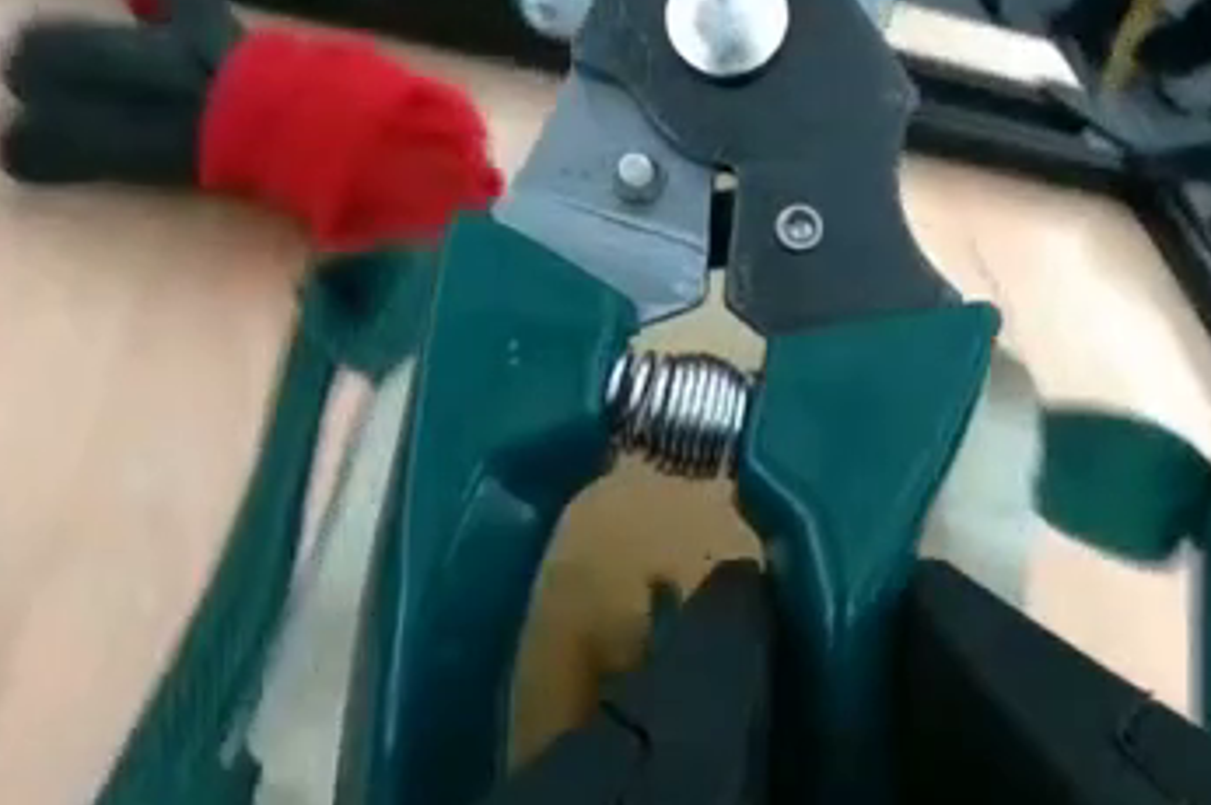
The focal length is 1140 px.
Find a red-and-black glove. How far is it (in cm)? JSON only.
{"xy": [271, 113], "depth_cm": 35.3}
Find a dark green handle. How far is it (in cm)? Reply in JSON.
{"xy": [505, 446], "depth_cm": 10.1}
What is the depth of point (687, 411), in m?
0.102
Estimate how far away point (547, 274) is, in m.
0.107
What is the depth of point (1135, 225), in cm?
58.7
